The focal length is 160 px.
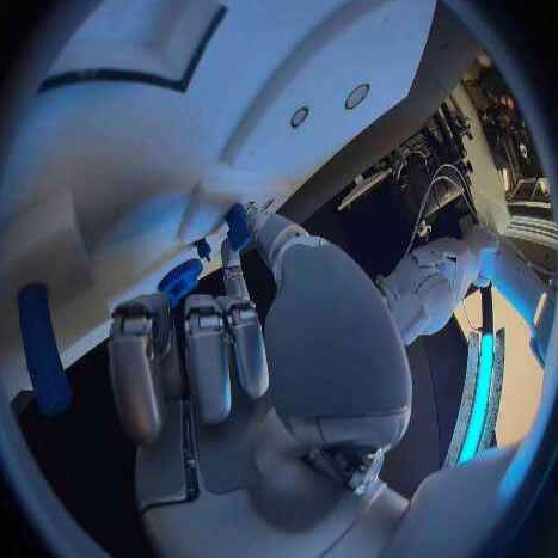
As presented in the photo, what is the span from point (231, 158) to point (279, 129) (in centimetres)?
3.1

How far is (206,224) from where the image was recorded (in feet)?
0.39

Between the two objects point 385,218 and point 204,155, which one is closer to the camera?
point 204,155

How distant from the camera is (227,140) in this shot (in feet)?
0.23

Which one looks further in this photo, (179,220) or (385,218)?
(385,218)

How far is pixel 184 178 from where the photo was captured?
7.1 centimetres

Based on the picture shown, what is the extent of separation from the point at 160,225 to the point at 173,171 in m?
0.04

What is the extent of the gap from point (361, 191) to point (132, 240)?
1.63m

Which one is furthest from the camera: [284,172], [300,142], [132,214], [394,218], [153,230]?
[394,218]

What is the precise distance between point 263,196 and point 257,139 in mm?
76

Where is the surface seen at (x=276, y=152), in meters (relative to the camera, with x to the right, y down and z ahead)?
(-0.001, -0.071, 0.099)

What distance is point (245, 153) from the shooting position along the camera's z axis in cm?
8.0

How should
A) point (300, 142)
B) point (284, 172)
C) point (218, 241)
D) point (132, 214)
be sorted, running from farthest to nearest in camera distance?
point (218, 241) > point (284, 172) > point (300, 142) > point (132, 214)

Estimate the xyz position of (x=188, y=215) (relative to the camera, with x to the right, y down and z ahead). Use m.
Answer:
(-0.062, -0.035, 0.096)

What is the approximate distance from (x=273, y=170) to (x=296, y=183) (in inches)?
3.07

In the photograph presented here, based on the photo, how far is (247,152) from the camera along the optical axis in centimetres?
8.1

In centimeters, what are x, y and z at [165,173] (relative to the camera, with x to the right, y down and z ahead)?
(-5.3, -4.0, 5.8)

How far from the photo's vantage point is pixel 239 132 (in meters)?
0.07

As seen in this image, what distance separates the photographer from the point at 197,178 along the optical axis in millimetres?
78

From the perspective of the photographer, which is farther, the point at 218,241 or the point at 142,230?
the point at 218,241

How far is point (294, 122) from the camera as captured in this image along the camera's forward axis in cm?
7.9

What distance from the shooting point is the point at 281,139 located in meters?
0.09

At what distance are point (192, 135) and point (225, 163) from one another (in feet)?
0.10
